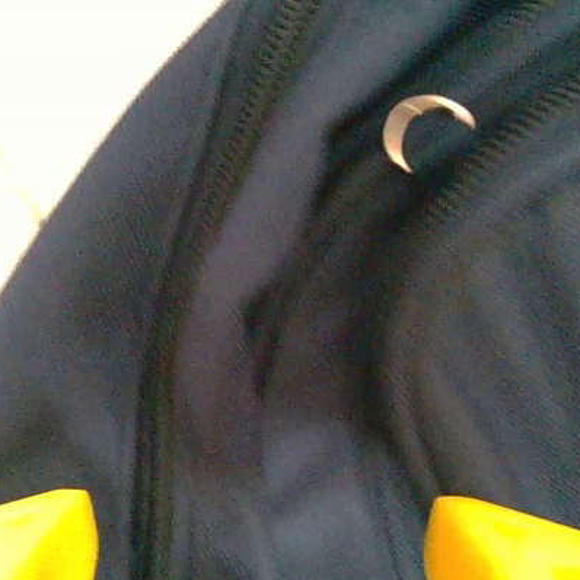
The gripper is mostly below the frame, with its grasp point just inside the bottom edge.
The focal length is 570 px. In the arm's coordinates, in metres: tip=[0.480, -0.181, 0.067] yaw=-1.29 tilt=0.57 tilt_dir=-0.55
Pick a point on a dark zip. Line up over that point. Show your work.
Dark zip: pixel (171, 335)
Spot straight below the gripper: (187, 485)
Gap right in the image ≈ -0.004 m
Gap up in the image ≈ 0.034 m
Image right, in the arm's axes = (cos(yaw), sin(yaw)) = (cos(-1.29), sin(-1.29)) = (0.277, -0.961)
Image up, in the arm's axes = (-sin(yaw), cos(yaw)) = (0.961, 0.277)
Move = gap right × image right + gap up × image up = -0.004 × (0.277, -0.961) + 0.034 × (0.961, 0.277) = (0.032, 0.013) m
New position = tip + move = (0.480, -0.181) + (0.032, 0.013) = (0.512, -0.168) m
Length of the move = √(0.032² + 0.013²) = 0.035 m
Lined up already (within 0.02 m)? 0.035 ≥ 0.02, so no
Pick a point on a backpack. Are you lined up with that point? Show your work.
Backpack: pixel (276, 365)
Spot straight below the gripper: (187, 485)
Gap right in the image ≈ 0.022 m
Gap up in the image ≈ 0.027 m
Image right, in the arm's axes = (cos(yaw), sin(yaw)) = (cos(-1.29), sin(-1.29)) = (0.277, -0.961)
Image up, in the arm's axes = (-sin(yaw), cos(yaw)) = (0.961, 0.277)
Move = gap right × image right + gap up × image up = 0.022 × (0.277, -0.961) + 0.027 × (0.961, 0.277) = (0.032, -0.014) m
New position = tip + move = (0.480, -0.181) + (0.032, -0.014) = (0.512, -0.195) m
Length of the move = √(0.032² + (-0.014)²) = 0.035 m
Lined up (within 0.02 m)? 0.035 ≥ 0.02, so no
